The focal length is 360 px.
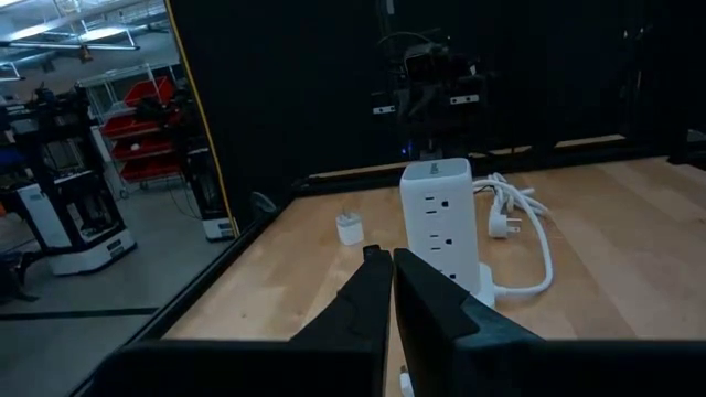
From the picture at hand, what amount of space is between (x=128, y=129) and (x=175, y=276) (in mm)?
2428

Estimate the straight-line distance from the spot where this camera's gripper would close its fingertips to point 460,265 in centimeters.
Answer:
25.3

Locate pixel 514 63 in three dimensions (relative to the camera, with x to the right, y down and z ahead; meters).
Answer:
(0.526, -0.458, 1.172)

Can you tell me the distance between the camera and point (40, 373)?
1790mm

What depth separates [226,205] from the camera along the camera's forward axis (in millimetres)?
1640

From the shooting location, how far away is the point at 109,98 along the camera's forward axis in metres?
4.26

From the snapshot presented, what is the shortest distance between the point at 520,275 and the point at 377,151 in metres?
1.02

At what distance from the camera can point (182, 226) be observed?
3503 mm

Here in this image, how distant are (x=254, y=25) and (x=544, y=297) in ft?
4.54

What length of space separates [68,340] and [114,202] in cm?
142.5

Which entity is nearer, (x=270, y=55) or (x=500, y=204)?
(x=500, y=204)

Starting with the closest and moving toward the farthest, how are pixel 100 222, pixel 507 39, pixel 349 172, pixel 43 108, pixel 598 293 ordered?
pixel 598 293
pixel 349 172
pixel 507 39
pixel 43 108
pixel 100 222

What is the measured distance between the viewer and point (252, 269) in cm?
54.2

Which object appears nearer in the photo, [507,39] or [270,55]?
[507,39]

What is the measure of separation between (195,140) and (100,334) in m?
1.49

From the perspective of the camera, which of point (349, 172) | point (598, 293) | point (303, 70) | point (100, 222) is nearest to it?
point (598, 293)

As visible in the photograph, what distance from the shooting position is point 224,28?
137.3 centimetres

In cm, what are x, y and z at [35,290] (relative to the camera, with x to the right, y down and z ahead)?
(-248.0, 68.8, 274.0)

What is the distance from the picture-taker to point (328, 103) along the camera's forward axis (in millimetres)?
1393

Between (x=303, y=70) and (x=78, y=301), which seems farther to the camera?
(x=78, y=301)

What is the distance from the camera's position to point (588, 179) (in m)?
0.62

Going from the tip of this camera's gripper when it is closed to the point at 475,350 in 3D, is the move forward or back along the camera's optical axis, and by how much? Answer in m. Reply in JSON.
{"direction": "back", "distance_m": 0.058}

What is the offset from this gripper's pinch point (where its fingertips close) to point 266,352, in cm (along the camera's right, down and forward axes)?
(-1.9, -0.5, -7.5)

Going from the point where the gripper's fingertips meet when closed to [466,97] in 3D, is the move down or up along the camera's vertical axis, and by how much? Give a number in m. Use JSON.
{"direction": "up", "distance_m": 0.164}

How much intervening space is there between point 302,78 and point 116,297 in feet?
6.79

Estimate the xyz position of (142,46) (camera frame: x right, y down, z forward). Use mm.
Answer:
(-2517, -1838, 4183)

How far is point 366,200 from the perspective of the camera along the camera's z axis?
28.86 inches
